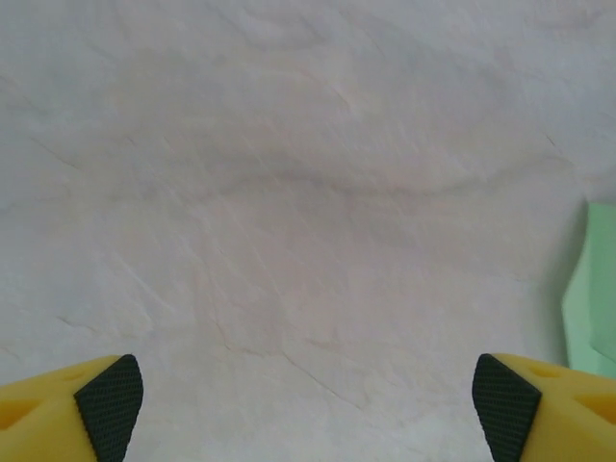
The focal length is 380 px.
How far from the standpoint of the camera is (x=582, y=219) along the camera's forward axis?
0.920ft

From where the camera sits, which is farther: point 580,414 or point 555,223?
point 555,223

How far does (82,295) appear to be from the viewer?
0.23 m

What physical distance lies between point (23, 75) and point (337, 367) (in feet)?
0.96

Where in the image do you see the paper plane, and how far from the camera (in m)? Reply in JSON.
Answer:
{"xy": [593, 294], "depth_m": 0.269}

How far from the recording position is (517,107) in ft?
0.97

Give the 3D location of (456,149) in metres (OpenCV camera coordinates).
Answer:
(0.116, -0.062, 0.282)

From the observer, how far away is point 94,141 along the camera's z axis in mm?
256

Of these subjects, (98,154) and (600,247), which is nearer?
(98,154)

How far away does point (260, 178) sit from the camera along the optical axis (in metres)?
0.26

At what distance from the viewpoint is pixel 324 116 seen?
0.911ft

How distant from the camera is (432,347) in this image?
9.81 inches

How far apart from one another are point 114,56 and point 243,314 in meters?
0.21

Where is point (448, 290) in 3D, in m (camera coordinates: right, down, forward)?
(0.100, 0.040, 0.259)

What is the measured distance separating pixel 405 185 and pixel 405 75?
0.296ft

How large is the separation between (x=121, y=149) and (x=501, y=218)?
0.898 feet

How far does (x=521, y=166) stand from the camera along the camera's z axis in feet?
0.94

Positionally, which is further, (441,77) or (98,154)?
(441,77)
